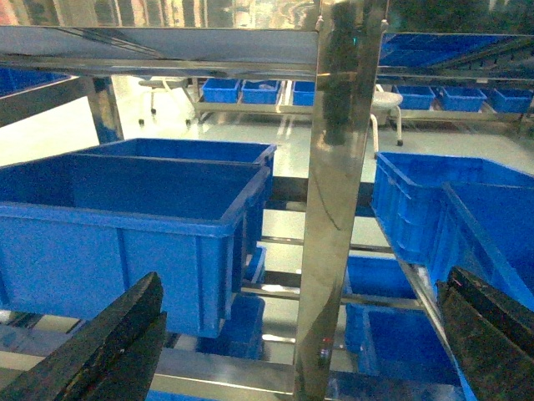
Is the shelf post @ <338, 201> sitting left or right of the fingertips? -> right
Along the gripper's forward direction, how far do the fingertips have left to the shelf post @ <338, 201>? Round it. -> 15 cm
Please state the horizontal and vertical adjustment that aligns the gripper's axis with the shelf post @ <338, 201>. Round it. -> right: 4 cm, down: 6 cm
